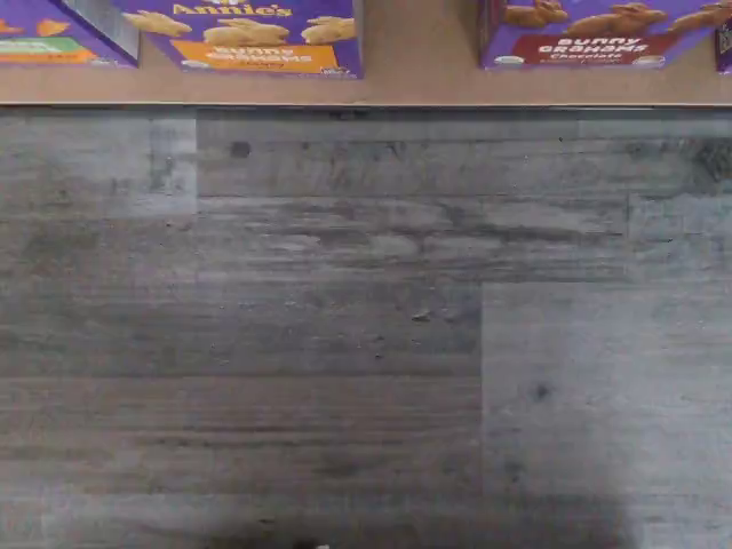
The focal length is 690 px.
the spot at pixel (222, 315) depth (centimeters):
60.4
distance from camera to the spot at pixel (627, 419) (centimeters):
59.9
straight-line distance the spot at pixel (333, 514) to the spot at pixel (222, 315) (centimeters):
19.9
the spot at pixel (657, 311) z distance from camera (centimeters):
59.6
straight-line distance the spot at pixel (528, 296) to the spot at pixel (124, 416) (centimeters):
36.9
depth reading for the spot at pixel (124, 416) (centimeters):
60.7
the spot at pixel (340, 511) distance to camera (centimeters):
60.6
